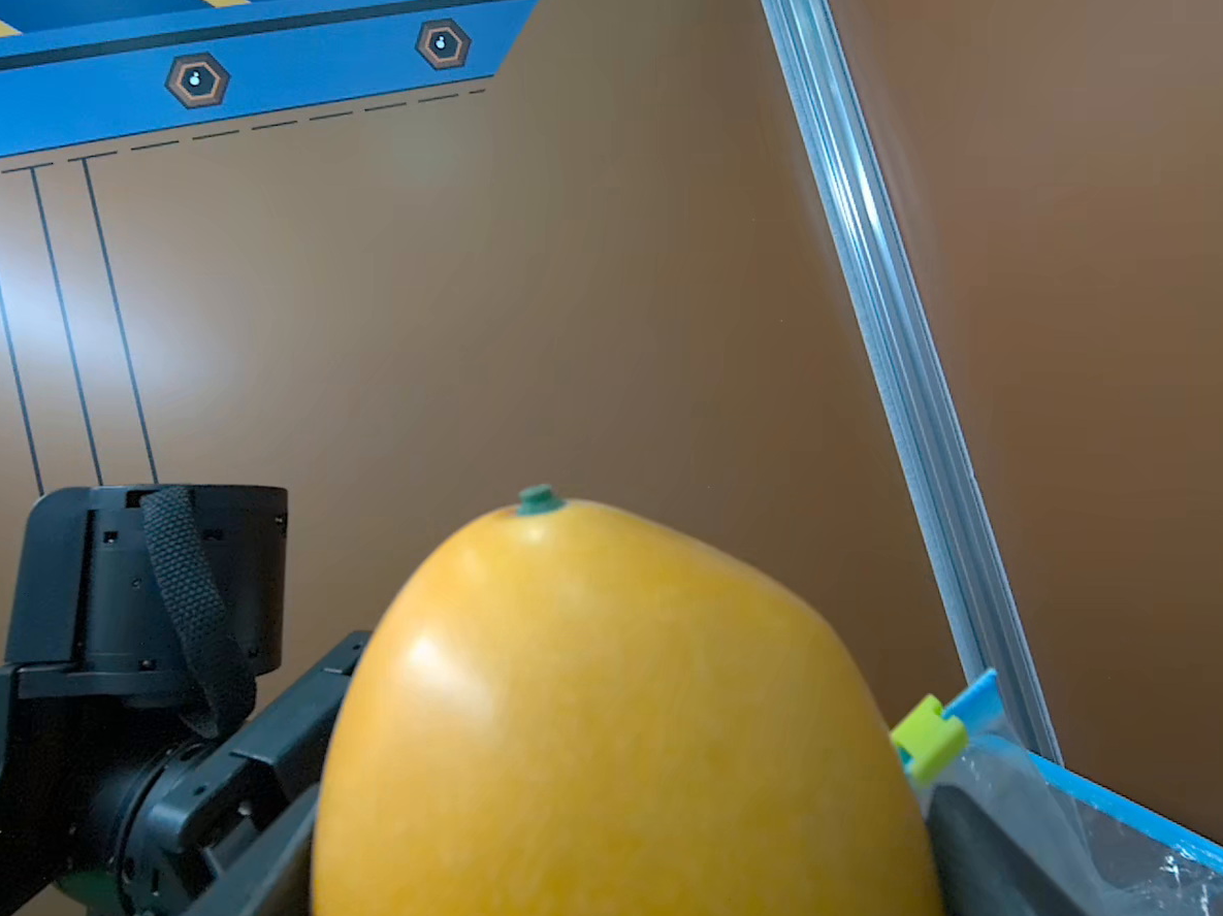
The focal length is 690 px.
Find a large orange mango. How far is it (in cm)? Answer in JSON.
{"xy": [626, 857], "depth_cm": 6.5}
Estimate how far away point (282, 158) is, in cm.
56.4
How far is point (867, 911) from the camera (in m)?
0.069
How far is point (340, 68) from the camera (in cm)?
58.3
